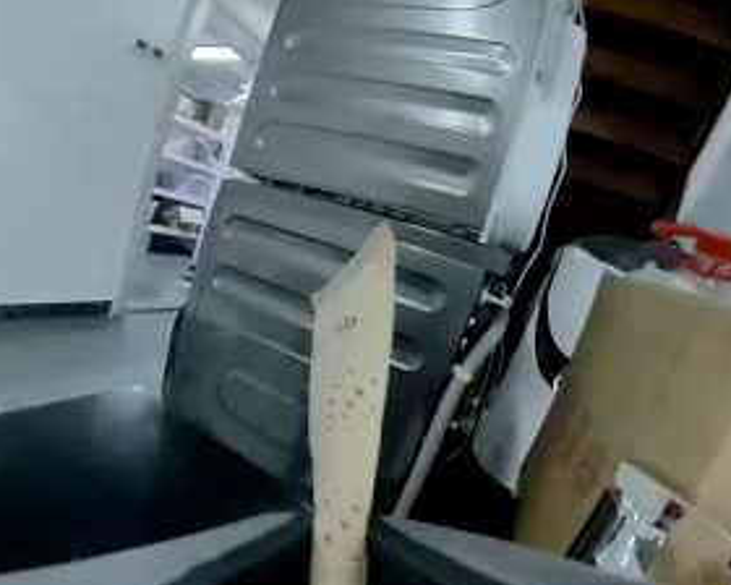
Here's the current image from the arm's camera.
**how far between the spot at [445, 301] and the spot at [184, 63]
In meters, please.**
2.273

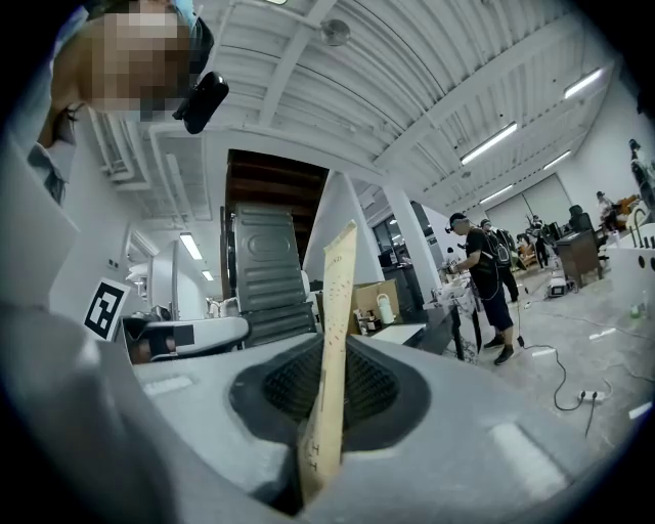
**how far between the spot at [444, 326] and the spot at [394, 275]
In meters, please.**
1.272

